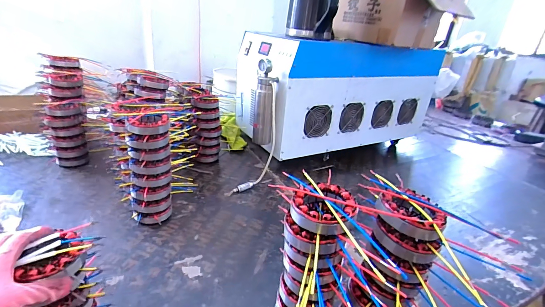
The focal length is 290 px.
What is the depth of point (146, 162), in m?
0.61
